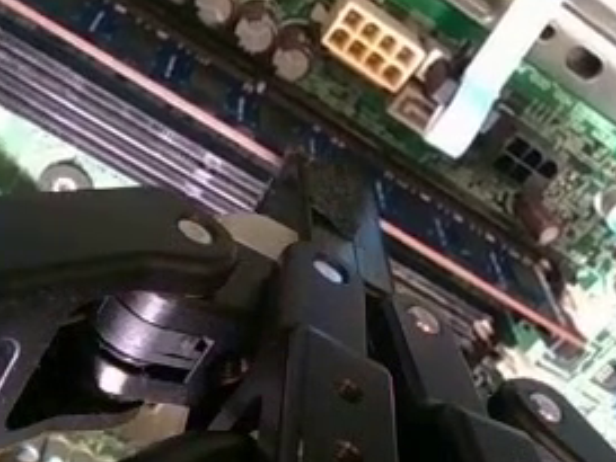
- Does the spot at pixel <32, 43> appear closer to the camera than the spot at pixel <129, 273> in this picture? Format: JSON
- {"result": false}
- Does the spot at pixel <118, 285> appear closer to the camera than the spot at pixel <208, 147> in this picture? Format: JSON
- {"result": true}
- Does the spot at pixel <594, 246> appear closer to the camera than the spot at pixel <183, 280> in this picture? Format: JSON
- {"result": false}
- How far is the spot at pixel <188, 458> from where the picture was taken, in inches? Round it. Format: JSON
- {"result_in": 3}
